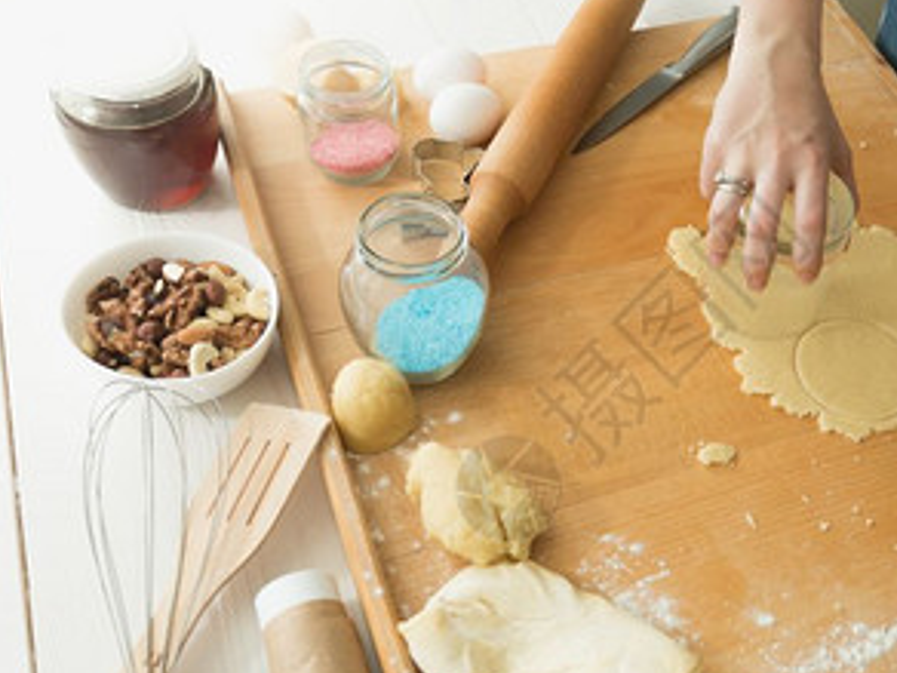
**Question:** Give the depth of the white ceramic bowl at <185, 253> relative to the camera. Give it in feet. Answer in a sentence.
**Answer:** Relative to the camera, the white ceramic bowl at <185, 253> sits at a depth of 4.2 feet.

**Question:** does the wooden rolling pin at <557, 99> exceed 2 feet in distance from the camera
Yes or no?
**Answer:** yes

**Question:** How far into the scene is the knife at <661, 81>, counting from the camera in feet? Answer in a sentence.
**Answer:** From the lens, the knife at <661, 81> is about 5.0 feet away.

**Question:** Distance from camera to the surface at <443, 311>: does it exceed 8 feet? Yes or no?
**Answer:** no

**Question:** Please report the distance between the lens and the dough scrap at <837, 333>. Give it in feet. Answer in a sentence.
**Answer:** Along the camera's viewing axis, the dough scrap at <837, 333> is 4.5 feet out.

